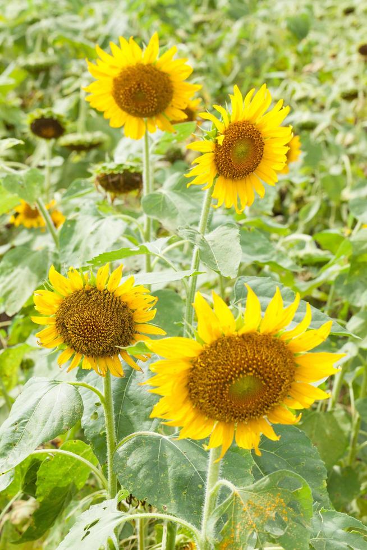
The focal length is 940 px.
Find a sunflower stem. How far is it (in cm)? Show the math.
Location: (196, 263)
Edges: (186, 334), (209, 189)
Apparent size = √((209 - 186)² + (334 - 189)²) = 147 px
Physical size ≈ 19.0 cm
Distance from the camera = focal length × physical size / apparent size = 940 × 19.0 / 147 = 121.5 cm
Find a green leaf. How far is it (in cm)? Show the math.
Location: (173, 472)
Edges: (114, 464), (250, 481)
Apparent size = √((250 - 114)² + (481 - 464)²) = 137 px
Physical size ≈ 16.0 cm
Distance from the camera = focal length × physical size / apparent size = 940 × 16.0 / 137 = 109.8 cm
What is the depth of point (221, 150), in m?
1.157
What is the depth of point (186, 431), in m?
0.972
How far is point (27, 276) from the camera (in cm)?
158.3
